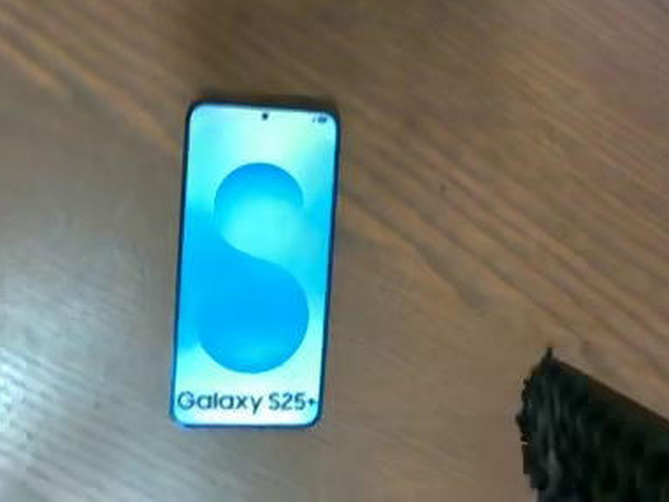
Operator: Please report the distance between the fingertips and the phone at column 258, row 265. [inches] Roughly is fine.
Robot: 7 in
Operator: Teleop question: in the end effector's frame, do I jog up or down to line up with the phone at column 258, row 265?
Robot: down
